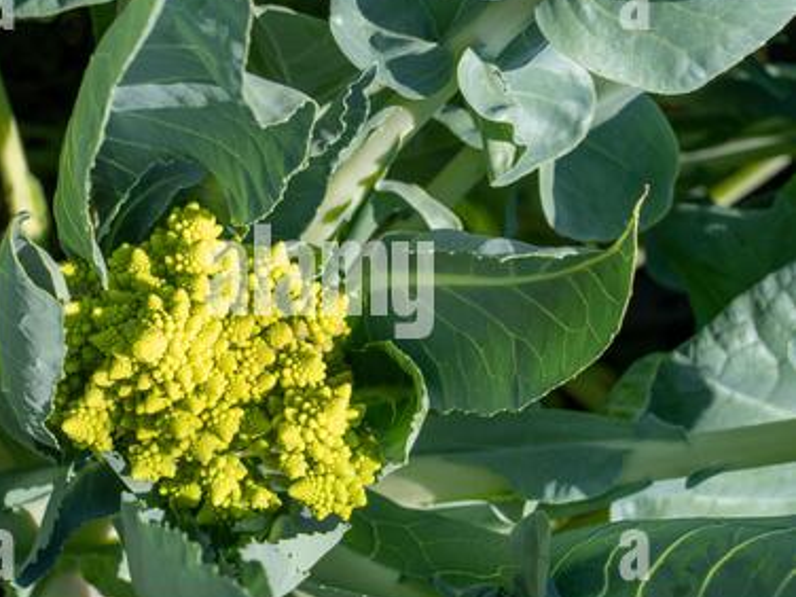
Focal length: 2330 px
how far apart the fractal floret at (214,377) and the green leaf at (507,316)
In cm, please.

Approximately 12.1 cm.

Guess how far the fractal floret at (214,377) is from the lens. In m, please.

0.948 m, roughly.

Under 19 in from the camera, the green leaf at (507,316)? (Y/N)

N

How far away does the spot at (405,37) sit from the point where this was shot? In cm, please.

Estimated at 99.9 cm.

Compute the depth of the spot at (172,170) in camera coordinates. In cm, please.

Its depth is about 98.7 cm.

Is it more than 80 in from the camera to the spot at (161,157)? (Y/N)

N

